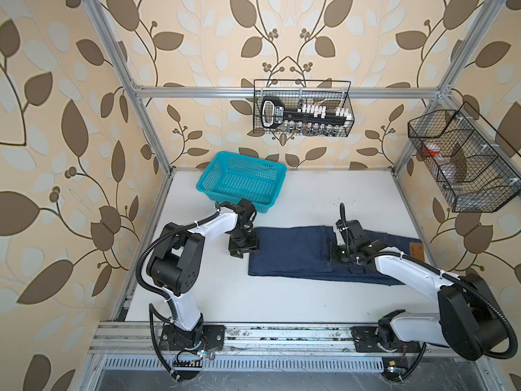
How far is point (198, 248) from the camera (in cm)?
49.4
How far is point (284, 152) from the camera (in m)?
1.188
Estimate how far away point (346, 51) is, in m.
0.834
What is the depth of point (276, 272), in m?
0.887
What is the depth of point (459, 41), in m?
0.811
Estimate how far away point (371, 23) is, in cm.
77.6
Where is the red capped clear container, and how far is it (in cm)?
(432, 149), 82.3 cm
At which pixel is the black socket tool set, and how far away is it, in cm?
(302, 118), 86.0 cm
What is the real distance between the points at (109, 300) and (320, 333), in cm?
72.8
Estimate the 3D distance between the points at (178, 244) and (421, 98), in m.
1.059
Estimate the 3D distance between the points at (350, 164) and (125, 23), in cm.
108.5
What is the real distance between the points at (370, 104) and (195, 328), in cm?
101.9
